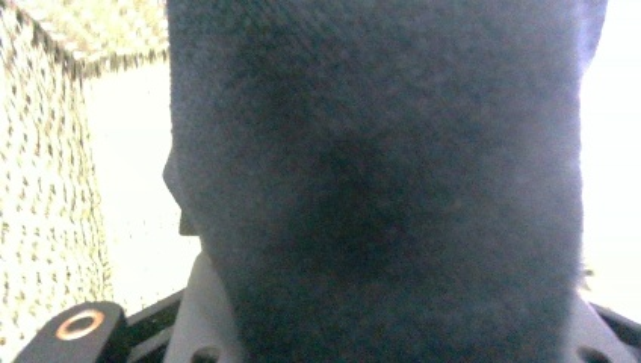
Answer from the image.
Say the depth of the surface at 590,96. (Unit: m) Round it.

0.32 m.

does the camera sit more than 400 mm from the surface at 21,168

No.

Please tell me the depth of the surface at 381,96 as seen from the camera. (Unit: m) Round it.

0.05 m.

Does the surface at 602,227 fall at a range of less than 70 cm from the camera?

Yes.

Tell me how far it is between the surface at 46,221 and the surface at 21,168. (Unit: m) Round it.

0.03 m.

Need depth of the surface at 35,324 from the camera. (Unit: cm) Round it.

15 cm.

